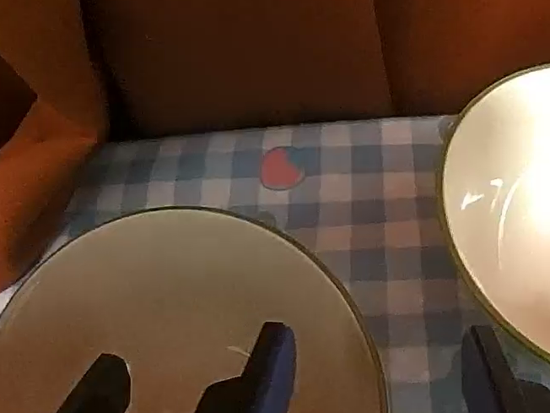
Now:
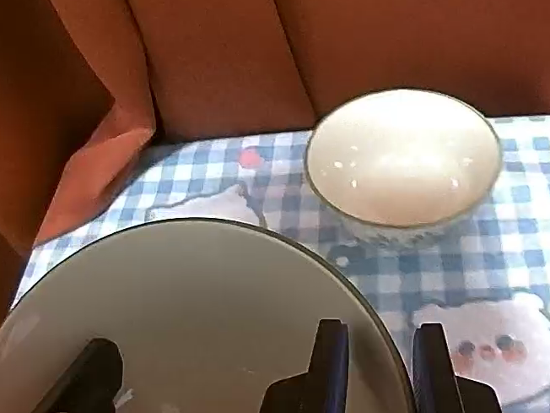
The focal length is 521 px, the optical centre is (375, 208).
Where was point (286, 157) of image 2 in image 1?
[344, 170]
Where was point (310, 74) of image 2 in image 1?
[397, 22]
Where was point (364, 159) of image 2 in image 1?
[525, 194]
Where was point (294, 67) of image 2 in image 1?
[371, 8]
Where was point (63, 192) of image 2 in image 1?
out of view
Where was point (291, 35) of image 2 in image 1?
out of view
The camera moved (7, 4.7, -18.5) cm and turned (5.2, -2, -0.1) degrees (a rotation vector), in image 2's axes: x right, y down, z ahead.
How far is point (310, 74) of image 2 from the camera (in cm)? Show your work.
Match in image 1: (397, 22)
Lens distortion: too large to triangulate
Depth by eye ≈ 40.7 cm
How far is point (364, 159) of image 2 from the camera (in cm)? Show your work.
Match in image 1: (525, 194)
Lens distortion: small
Without the rotation = (525, 194) rotated by (-5.2, 2, 0.1) degrees = (545, 242)
Parallax in x = 545 − 364 = 181 px
Pixels from centre = 545 − 375 = 170 px
Depth = (focal length × move right − pixels from centre × move ahead) ÷ parallax = (521 × 7 − 170 × (-18.5)) ÷ 181 = (3647 − (-3145)) ÷ 181 = 6792 ÷ 181 = 37.5 cm
